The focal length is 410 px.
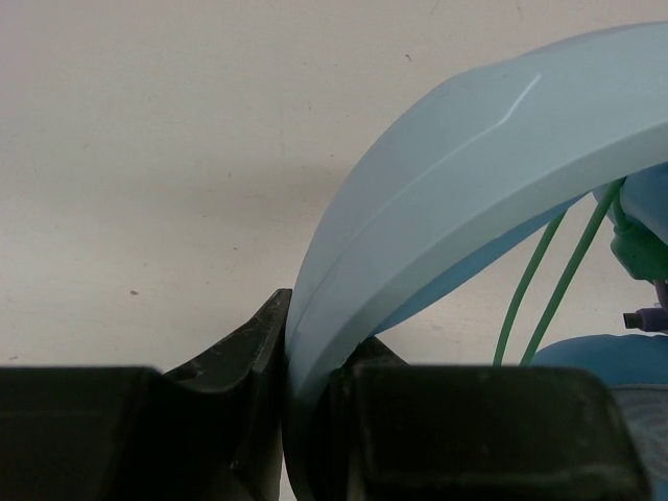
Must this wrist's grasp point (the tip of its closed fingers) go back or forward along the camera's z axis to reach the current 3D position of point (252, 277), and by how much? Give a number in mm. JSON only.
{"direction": "forward", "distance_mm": 263}

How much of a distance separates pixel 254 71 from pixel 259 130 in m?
0.077

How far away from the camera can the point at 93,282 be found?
0.398m

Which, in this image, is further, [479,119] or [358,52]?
[358,52]

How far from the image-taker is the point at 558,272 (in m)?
0.441

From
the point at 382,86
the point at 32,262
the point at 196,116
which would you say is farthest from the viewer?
the point at 382,86

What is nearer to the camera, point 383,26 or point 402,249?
point 402,249

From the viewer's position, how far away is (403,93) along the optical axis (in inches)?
18.90

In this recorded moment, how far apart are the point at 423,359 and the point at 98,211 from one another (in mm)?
361

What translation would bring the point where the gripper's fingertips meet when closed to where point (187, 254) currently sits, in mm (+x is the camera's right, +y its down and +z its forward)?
(-135, -17, 263)

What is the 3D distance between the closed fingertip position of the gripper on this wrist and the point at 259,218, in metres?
0.291

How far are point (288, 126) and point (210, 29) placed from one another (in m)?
0.156

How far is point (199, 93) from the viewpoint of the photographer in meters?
0.457

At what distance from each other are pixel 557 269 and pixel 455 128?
43.4 centimetres

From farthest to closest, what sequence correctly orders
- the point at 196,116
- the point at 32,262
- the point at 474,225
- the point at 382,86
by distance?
the point at 382,86
the point at 196,116
the point at 32,262
the point at 474,225

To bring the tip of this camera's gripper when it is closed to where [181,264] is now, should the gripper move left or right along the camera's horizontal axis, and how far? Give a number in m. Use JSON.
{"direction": "left", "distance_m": 0.140}

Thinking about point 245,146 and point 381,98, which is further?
point 381,98

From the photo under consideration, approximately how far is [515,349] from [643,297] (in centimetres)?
16.3

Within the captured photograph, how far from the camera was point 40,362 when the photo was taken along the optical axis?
376mm

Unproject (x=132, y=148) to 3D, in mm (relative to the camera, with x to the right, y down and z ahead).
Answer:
(-207, -113, 435)

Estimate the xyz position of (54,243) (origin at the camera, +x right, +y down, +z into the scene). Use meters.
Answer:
(-0.270, -0.011, 0.403)

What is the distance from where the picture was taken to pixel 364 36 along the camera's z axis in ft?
1.624

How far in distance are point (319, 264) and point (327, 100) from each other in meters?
0.423

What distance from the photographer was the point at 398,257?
0.226 feet

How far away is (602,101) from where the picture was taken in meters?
0.063

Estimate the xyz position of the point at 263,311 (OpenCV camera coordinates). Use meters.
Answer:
(-0.018, 0.017, 0.119)

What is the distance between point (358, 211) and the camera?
0.268 feet
